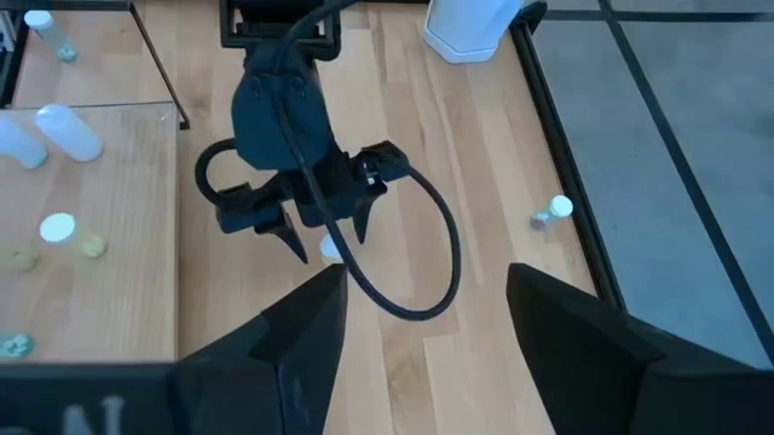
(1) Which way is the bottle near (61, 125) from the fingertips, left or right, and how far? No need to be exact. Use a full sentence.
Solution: The sideways correction needed to align the end effector with the bottle near (61, 125) is 0.33 meters to the left.
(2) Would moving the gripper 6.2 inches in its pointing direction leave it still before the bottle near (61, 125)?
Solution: Yes.
